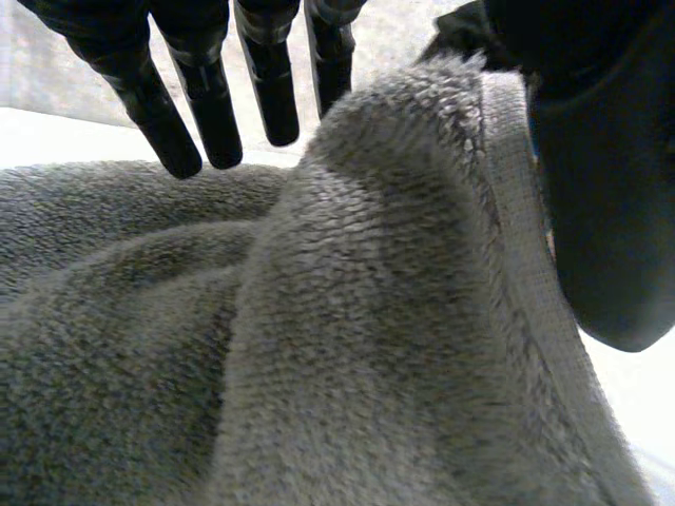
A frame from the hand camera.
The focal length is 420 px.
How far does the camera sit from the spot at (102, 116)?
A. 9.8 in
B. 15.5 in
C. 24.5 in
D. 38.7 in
C
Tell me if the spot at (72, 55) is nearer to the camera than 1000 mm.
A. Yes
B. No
A
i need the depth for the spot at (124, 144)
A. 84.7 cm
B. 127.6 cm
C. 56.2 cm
C
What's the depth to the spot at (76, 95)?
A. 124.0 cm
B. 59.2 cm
B
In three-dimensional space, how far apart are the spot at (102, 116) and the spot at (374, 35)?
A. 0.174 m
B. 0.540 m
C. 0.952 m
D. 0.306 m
B
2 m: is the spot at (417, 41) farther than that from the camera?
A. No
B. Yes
A
